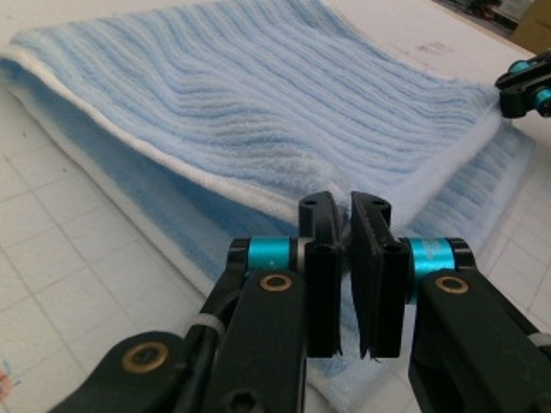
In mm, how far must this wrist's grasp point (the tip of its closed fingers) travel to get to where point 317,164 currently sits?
39

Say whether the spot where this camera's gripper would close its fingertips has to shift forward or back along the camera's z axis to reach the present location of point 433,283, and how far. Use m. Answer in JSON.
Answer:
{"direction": "back", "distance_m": 0.044}

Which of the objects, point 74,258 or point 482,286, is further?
point 74,258

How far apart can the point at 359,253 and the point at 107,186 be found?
131 mm

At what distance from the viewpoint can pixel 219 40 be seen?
10.54 inches

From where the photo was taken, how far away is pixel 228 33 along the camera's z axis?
0.901 feet

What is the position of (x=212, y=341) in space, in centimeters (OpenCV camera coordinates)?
(-1.0, 2.3, 6.4)

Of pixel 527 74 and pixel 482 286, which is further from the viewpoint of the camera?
pixel 527 74

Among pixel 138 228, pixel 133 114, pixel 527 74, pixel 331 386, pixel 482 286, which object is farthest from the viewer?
pixel 527 74

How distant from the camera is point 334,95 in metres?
0.257

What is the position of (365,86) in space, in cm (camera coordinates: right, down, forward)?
(6.8, -8.9, 27.4)

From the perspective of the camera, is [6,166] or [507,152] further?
[507,152]

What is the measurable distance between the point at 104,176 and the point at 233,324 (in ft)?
0.462

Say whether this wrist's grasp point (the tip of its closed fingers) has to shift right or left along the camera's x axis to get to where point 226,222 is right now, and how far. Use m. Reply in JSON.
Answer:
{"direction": "left", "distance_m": 0.040}

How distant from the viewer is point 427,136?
0.246 m

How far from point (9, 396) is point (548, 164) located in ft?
1.115

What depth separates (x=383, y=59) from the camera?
0.309m

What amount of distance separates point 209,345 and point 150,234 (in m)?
0.108

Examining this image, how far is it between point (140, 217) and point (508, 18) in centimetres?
335.8

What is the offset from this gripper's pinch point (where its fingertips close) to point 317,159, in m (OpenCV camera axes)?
(-0.002, -0.026, 0.035)

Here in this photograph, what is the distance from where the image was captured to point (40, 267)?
0.145 m

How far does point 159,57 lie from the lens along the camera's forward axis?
0.231 metres

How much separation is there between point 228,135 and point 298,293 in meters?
0.120

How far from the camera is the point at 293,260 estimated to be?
0.273 feet

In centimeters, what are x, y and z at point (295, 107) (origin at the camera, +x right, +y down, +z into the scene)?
(1.3, -6.3, 23.7)

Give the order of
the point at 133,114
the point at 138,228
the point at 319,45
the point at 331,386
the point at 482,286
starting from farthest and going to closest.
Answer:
the point at 319,45 → the point at 133,114 → the point at 138,228 → the point at 331,386 → the point at 482,286

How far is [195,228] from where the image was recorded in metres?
0.166
